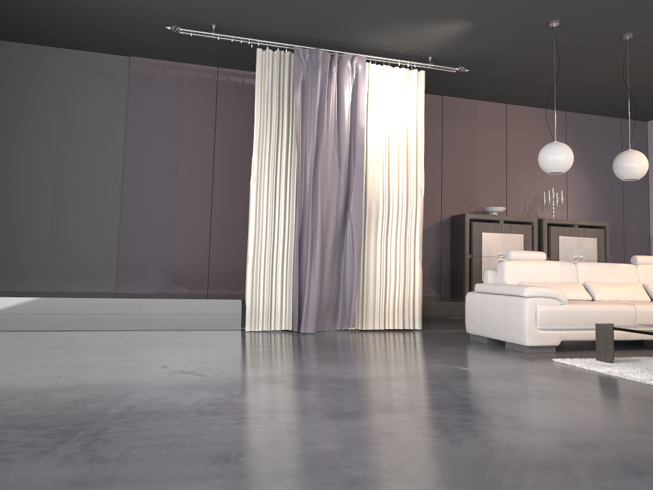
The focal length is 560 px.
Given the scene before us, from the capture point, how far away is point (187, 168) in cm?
659

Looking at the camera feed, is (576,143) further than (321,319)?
Yes

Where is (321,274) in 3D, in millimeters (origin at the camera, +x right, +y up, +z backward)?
(-54, -571, -5600)

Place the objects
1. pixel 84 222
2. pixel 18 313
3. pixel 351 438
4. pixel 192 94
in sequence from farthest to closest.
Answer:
pixel 192 94 > pixel 84 222 > pixel 18 313 > pixel 351 438

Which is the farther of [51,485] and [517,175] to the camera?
[517,175]

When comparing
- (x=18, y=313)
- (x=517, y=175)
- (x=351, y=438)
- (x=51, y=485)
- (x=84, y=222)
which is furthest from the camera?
(x=517, y=175)

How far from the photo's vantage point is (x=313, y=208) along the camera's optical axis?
5646 mm

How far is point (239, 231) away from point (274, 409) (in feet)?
14.2

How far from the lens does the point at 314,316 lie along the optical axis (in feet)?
18.0

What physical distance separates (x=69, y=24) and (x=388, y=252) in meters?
3.99

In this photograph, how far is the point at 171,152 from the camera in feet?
21.5

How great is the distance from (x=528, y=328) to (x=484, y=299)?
620 millimetres

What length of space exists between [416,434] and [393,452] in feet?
0.82

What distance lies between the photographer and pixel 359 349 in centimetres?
449

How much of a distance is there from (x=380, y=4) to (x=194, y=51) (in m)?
2.32

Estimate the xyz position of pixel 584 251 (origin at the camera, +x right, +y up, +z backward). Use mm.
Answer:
(3474, -466, -7606)

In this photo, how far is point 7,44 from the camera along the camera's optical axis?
6.15 meters

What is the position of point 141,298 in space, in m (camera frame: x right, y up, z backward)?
(-1.76, -0.78, -5.38)

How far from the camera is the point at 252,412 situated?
8.04 feet

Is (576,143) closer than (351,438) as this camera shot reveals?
No

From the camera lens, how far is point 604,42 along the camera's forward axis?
18.9ft

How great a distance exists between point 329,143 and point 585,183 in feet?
14.7

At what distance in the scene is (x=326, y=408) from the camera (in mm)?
2566
